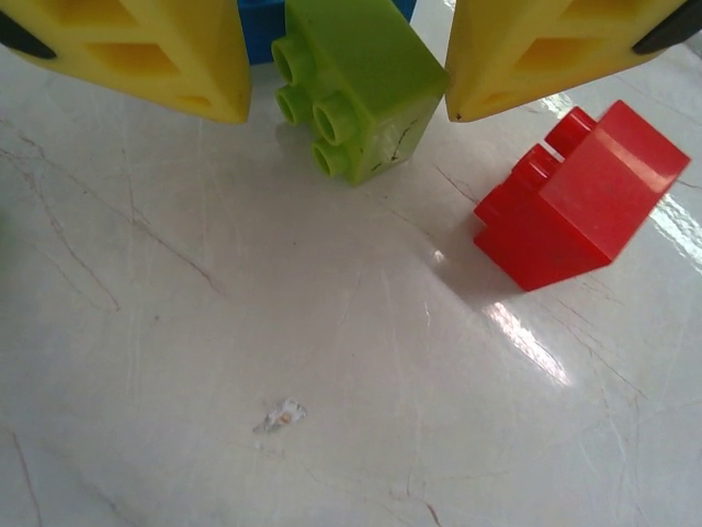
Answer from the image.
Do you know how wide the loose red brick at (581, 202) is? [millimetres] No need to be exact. about 26 millimetres
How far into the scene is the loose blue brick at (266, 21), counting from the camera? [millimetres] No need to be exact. about 101 millimetres
